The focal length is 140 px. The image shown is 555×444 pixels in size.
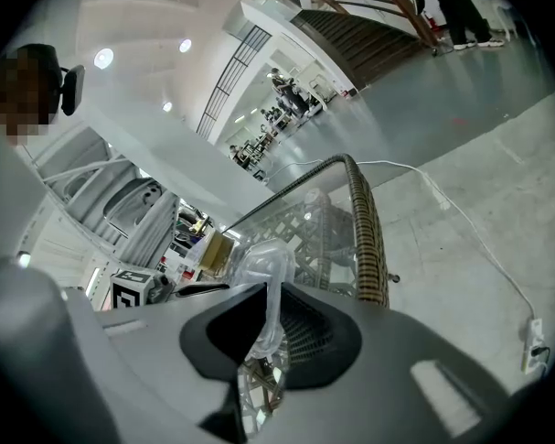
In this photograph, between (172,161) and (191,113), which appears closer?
(172,161)

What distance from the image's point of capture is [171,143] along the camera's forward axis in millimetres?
466

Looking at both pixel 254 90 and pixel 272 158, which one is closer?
pixel 272 158

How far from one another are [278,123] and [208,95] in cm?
308.7

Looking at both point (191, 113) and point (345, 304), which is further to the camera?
point (191, 113)

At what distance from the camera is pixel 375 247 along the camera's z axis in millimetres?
99

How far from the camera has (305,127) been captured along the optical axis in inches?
81.71

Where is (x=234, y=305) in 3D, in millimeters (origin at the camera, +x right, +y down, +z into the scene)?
(-25, 50, 74)

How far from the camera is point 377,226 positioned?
0.405 ft

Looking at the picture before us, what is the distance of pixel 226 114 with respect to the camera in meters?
4.507

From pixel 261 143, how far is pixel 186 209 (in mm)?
3661

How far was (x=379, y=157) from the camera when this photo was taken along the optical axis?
0.565 metres

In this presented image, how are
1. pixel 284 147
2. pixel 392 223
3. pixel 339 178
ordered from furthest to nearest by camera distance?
1. pixel 284 147
2. pixel 392 223
3. pixel 339 178

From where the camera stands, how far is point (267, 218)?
337 mm

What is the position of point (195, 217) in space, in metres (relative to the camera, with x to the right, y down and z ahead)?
(-3.054, -0.145, 4.688)

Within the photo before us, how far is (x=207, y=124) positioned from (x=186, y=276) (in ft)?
22.078

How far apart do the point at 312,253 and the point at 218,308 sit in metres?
0.124

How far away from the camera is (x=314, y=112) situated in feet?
6.591

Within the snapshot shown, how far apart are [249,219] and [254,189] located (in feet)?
1.082

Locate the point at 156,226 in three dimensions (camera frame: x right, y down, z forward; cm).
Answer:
(-87.3, 4.4, 81.4)

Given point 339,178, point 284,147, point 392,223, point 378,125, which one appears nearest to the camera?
point 339,178

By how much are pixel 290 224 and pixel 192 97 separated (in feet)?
23.210

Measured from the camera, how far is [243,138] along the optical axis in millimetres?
5149
